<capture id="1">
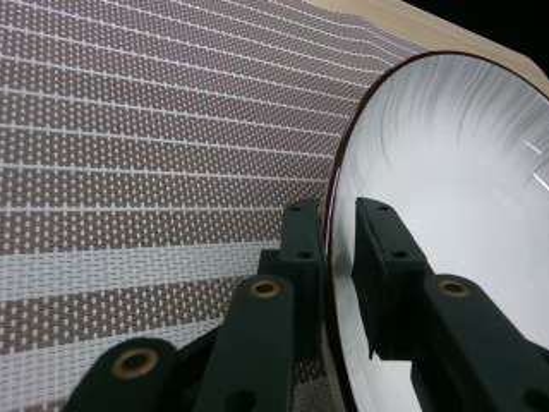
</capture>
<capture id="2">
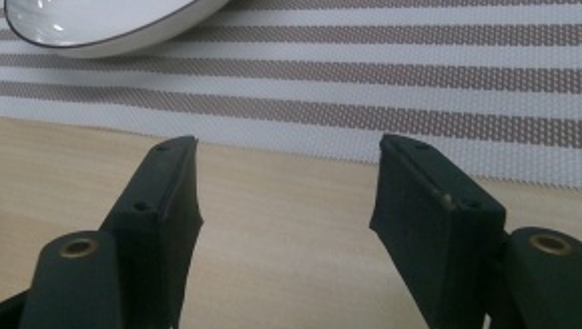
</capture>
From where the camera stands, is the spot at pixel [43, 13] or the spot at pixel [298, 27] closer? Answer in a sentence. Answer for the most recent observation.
Between the spot at pixel [43, 13] and the spot at pixel [298, 27], the one that comes first in depth is the spot at pixel [298, 27].

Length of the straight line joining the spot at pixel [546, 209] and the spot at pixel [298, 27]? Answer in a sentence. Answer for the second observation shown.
The 3D distance between the spot at pixel [546, 209] and the spot at pixel [298, 27] comes to 0.131 meters.

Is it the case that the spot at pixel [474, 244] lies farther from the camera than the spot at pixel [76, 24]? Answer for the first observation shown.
yes

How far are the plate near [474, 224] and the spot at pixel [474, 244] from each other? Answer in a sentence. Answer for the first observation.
The distance from the plate near [474, 224] to the spot at pixel [474, 244] is 0.011 meters.

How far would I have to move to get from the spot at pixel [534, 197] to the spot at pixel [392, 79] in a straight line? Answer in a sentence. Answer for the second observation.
Measured in 3D, the distance from the spot at pixel [534, 197] to the spot at pixel [392, 79] is 0.069 meters.

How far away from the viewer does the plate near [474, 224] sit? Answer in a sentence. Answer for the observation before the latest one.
The photo places the plate near [474, 224] at a depth of 0.177 meters.

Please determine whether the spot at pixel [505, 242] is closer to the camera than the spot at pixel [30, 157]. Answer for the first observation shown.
no

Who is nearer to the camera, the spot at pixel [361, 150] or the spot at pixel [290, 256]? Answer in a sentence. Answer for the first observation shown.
Of the spot at pixel [361, 150] and the spot at pixel [290, 256], the shallower in depth is the spot at pixel [290, 256].

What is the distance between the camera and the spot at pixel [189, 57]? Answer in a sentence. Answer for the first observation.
The spot at pixel [189, 57] appears at a camera distance of 0.154 meters.

